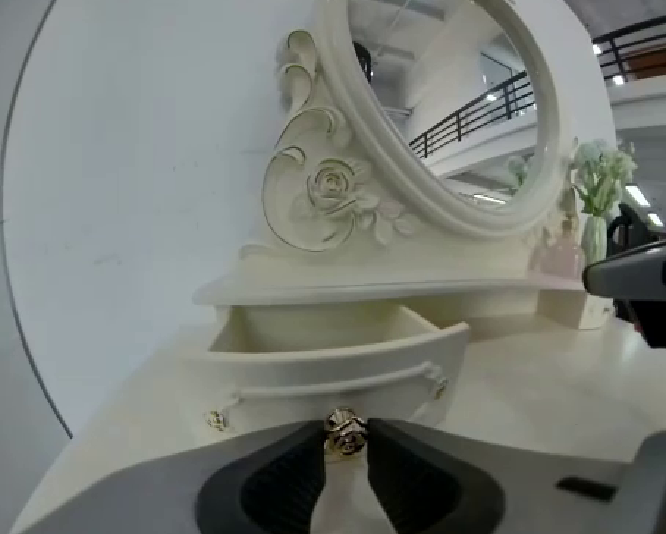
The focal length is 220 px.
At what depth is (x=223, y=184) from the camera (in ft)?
0.999

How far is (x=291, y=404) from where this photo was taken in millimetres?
94

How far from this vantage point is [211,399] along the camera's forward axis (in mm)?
96

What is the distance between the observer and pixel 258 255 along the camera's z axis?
0.277 meters

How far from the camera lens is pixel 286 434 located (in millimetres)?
74

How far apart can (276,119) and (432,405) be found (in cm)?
39.3

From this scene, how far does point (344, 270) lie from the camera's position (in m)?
0.294

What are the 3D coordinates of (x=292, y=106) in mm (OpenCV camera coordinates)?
(-53, -212, 265)

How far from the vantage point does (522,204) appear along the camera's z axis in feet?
1.107

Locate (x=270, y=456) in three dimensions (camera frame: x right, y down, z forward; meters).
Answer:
(-0.022, 0.063, 0.056)

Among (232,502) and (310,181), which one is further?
(310,181)

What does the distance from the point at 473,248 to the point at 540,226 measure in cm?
19.2

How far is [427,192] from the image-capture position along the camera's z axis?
289 mm

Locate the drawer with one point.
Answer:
(341, 345)

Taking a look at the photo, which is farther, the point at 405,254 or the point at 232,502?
the point at 405,254

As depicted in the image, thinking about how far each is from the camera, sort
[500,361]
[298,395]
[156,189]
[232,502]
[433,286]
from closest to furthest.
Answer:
[232,502] < [298,395] < [433,286] < [500,361] < [156,189]

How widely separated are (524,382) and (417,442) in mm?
220

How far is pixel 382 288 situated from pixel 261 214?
181mm
